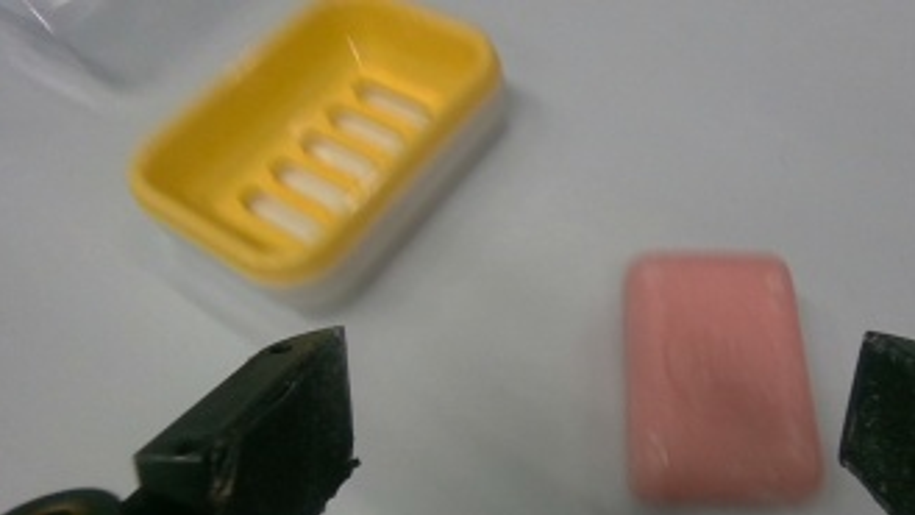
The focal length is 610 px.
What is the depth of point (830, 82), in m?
0.265
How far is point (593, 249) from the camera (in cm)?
23.2
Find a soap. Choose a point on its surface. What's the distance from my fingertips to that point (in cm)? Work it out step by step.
Where the fingertips would meet: at (583, 368), depth ≈ 11.2 cm
Soap: at (721, 374), depth ≈ 17.5 cm
Ahead = object depth - fingertip depth = 17.5 - 11.2 = 6.3 cm
Right of the fingertips ≈ 4.5 cm
Down from the fingertips ≈ 0.5 cm
Distance = sqrt(ahead^2 + right^2 + down^2) = sqrt(6.3^2 + 4.5^2 + 0.5^2) = 7.8 cm
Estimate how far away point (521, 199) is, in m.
0.244
